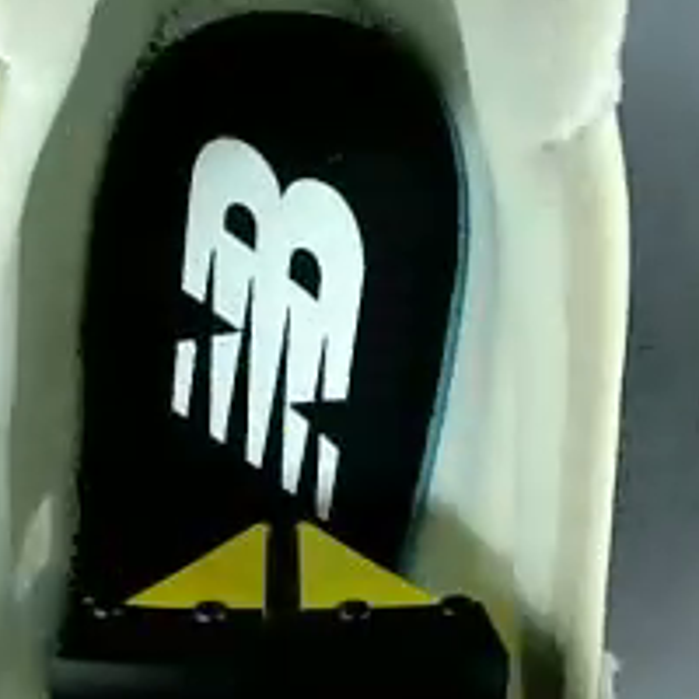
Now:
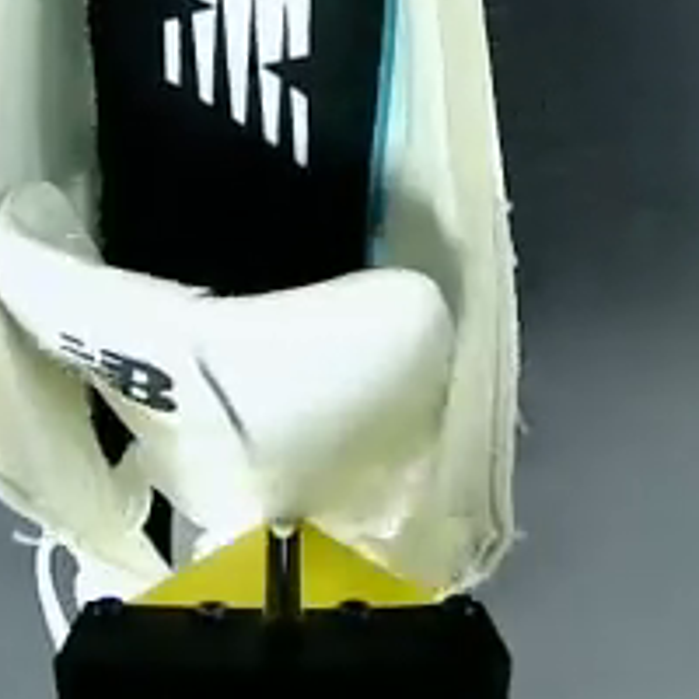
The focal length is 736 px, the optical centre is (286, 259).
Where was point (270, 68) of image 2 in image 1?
[299, 409]
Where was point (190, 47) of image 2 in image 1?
[205, 374]
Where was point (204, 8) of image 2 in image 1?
[227, 331]
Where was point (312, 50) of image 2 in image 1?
[351, 395]
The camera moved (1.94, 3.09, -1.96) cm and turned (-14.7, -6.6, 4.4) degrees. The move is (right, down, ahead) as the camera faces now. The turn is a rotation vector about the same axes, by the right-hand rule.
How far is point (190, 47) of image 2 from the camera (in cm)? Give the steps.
Match in image 1: (205, 374)
Lens distortion: too large to triangulate
Depth ≈ 13.4 cm
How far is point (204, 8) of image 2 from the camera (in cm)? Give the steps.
Match in image 1: (227, 331)
Lens distortion: too large to triangulate
Depth ≈ 13.1 cm
